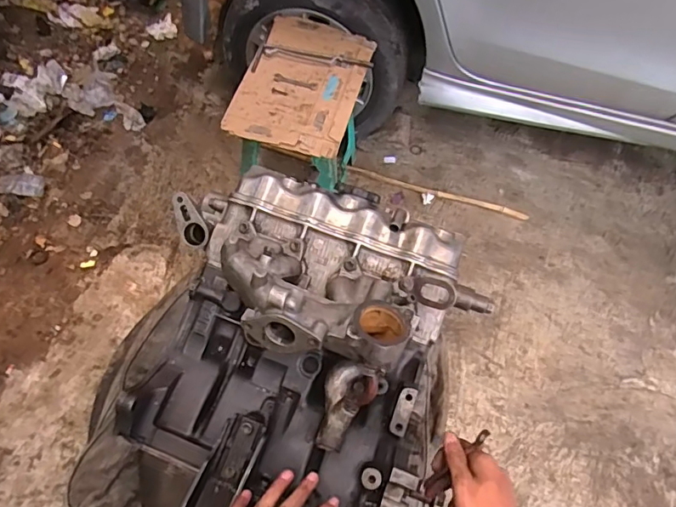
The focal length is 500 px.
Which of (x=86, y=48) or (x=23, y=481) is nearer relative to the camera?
(x=23, y=481)

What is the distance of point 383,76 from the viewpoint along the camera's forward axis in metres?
1.438

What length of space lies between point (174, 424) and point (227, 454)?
0.083 meters

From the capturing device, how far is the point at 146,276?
4.767ft

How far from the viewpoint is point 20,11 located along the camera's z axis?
172.4cm

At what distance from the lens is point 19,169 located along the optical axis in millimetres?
1513

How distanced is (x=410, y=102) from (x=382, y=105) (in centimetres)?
32.9

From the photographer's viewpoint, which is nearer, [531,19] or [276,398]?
[276,398]

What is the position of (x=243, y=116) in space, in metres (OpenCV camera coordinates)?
(-0.227, -0.327, 1.186)

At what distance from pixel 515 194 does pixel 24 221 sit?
154.2cm

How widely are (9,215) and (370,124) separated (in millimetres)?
1129

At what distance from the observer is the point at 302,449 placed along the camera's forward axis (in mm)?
583

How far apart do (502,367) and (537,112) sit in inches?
27.96

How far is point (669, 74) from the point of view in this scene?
1.285 metres

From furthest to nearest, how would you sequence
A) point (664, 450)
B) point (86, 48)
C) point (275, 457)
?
1. point (86, 48)
2. point (664, 450)
3. point (275, 457)

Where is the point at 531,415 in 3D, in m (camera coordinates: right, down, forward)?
(0.509, 0.426, 1.333)

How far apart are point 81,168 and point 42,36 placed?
0.569m

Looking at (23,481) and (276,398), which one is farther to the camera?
(23,481)

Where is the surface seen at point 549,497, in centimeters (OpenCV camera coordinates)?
(51.7, 59.6, 124.2)

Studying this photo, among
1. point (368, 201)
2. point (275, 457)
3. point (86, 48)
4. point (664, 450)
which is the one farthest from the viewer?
point (86, 48)

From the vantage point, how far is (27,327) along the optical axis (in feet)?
4.387

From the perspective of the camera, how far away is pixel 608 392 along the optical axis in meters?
1.371

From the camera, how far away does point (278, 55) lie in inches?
50.38
